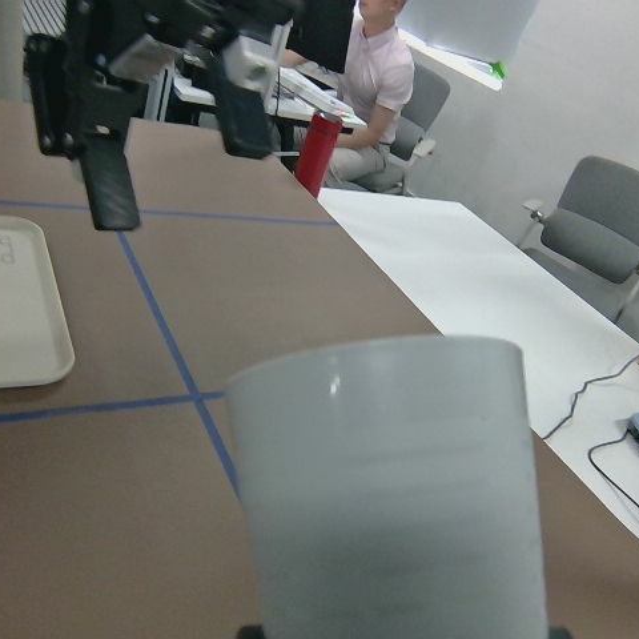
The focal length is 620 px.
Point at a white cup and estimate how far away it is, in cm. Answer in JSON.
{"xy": [389, 493], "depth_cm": 11.3}
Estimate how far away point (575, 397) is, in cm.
109.2
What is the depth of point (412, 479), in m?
0.113
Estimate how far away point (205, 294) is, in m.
0.790
